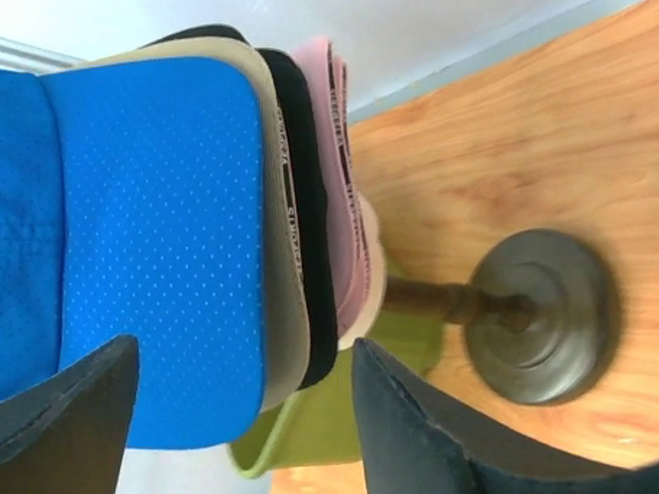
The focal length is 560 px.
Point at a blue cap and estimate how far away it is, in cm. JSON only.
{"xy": [9, 220], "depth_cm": 20.4}
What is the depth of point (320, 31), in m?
0.651
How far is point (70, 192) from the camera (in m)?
0.210
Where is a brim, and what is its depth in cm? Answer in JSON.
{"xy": [161, 136], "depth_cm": 20.1}
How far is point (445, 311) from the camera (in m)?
0.442
